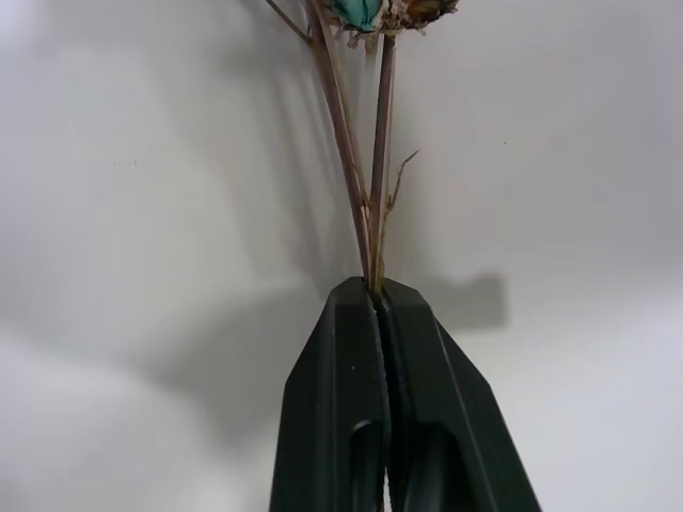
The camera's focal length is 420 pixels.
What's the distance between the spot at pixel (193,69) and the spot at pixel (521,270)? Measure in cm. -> approx. 9.6 cm
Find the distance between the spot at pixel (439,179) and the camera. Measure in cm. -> approx. 10.4 cm
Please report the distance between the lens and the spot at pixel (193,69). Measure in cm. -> approx. 10.1 cm
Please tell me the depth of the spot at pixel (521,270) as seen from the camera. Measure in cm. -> approx. 10.8 cm
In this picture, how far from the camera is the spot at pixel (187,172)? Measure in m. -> approx. 0.105 m
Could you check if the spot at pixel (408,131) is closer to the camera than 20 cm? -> yep
